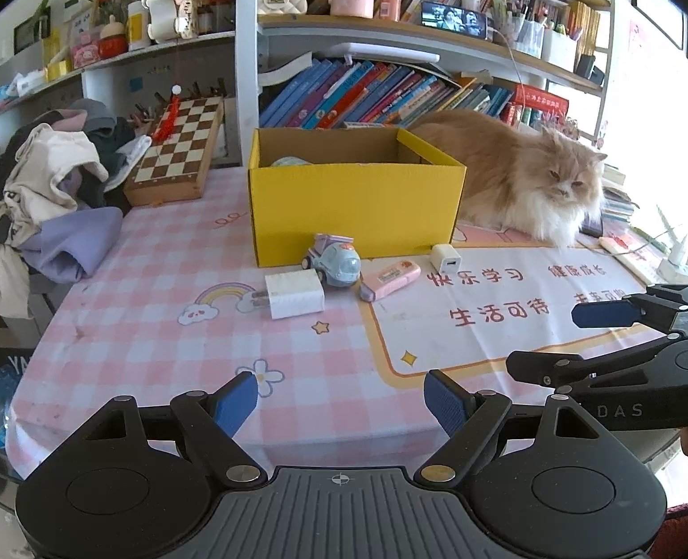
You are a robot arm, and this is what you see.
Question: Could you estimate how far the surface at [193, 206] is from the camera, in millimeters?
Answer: 496 mm

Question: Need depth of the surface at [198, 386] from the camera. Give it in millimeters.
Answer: 238 mm

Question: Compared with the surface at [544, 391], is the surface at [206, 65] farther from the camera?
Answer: yes

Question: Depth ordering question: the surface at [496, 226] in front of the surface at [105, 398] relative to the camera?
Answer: no

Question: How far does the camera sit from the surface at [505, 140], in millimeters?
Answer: 478 mm

